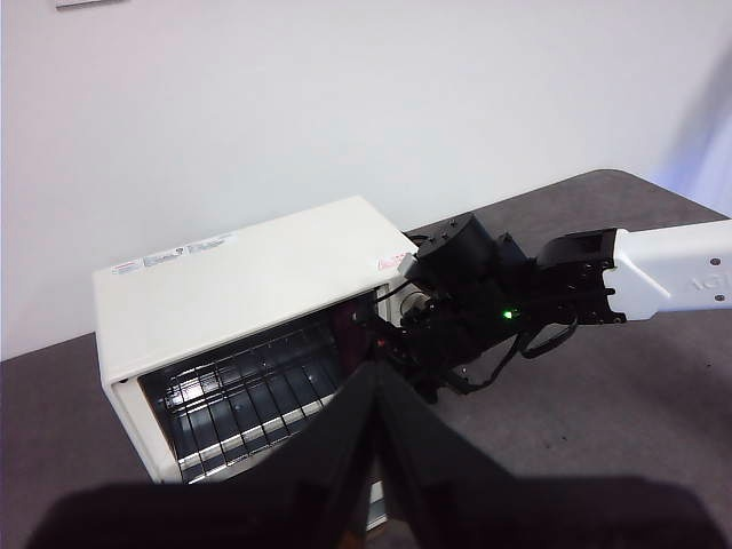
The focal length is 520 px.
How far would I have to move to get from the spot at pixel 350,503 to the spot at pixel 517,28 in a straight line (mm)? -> 986 millimeters.
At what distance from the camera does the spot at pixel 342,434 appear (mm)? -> 92 millimeters.
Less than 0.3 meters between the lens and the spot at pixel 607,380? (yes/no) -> No.
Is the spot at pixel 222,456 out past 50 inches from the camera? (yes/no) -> No.
